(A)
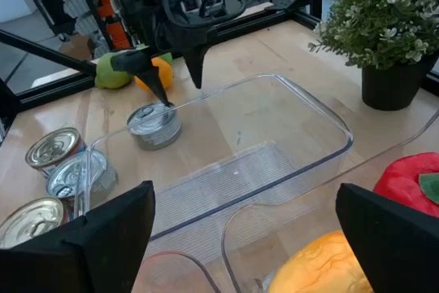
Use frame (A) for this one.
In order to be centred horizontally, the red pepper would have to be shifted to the left.
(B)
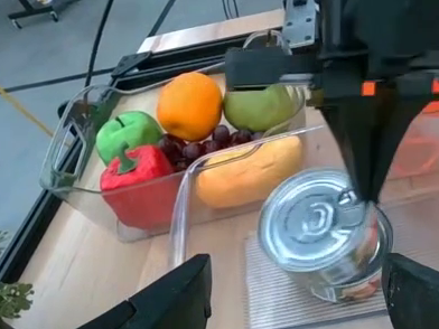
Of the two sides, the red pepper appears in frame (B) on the left.
